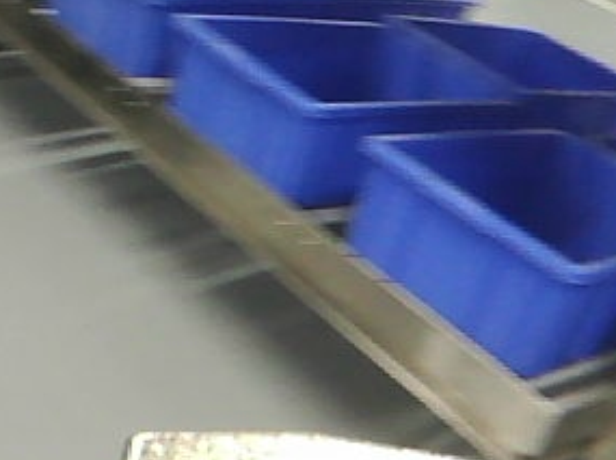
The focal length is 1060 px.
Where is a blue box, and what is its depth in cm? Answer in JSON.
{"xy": [284, 93], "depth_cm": 148.2}
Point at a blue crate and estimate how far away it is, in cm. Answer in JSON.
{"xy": [437, 212], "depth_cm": 134.3}
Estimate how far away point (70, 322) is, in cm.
174.9
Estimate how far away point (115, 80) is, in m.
1.79
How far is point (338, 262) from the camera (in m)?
1.46
